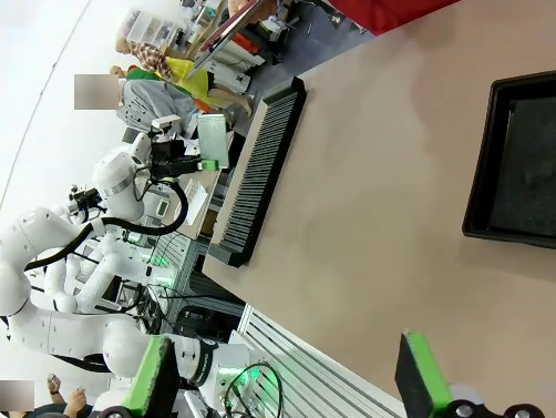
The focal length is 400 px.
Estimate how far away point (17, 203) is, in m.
4.22
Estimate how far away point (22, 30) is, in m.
3.85
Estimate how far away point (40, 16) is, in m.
3.91
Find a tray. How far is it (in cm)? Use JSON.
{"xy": [533, 160], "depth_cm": 34.8}
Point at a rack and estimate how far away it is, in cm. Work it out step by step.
Location: (263, 167)
Endpoints: (226, 262), (292, 79)
Size in the image = sqrt((292 - 226)^2 + (262 - 79)^2) = 195 px
Actual size ≈ 47.2 cm
Distance from the camera = focal length * actual size / size in the image = 400 * 47.2 / 195 = 96.8 cm
